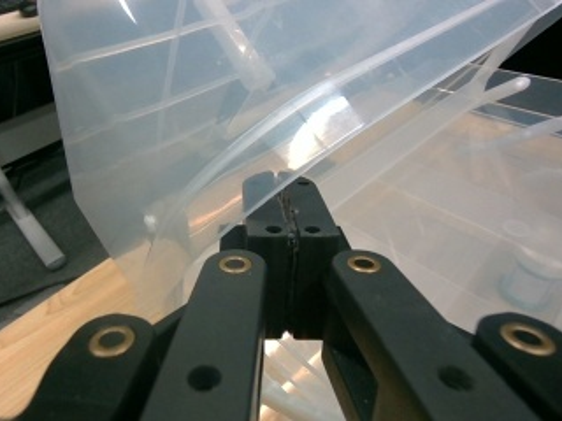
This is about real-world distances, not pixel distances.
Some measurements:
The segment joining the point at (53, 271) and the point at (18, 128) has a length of 0.55m.
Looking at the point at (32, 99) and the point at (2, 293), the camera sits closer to the point at (2, 293).
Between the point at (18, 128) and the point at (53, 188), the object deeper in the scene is the point at (53, 188).
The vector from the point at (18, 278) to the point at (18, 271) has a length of 0.04m.
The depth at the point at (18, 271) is 1.27m.
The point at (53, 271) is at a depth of 1.27m.
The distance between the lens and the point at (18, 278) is 1.25m.
